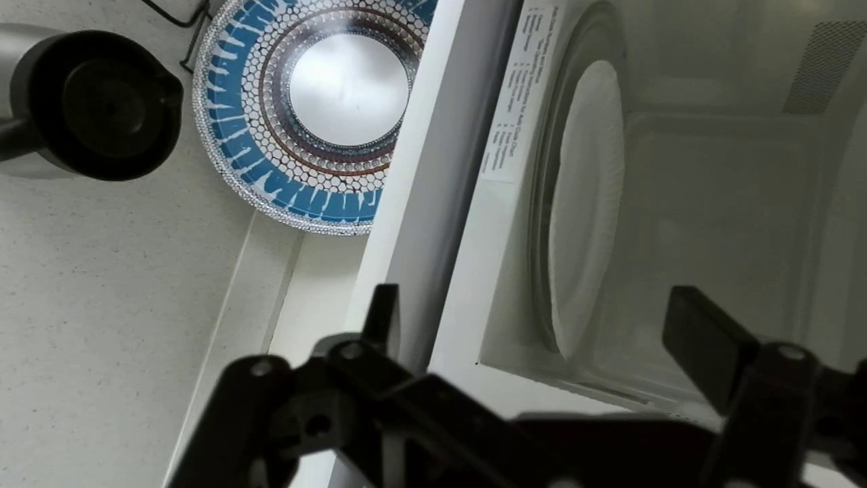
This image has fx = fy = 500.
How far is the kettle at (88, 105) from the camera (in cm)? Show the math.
True span ~ 12.4 cm
Opposite edges: (86, 175), (92, 30)
Span in the image = sqrt((92 - 86)**2 + (175 - 30)**2) = 145 px
Distance from the camera = focal length * true span / span in the image = 500 * 12.4 / 145 = 42.8 cm
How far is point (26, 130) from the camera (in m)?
0.40
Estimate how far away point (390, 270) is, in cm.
27.5
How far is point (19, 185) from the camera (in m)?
0.54
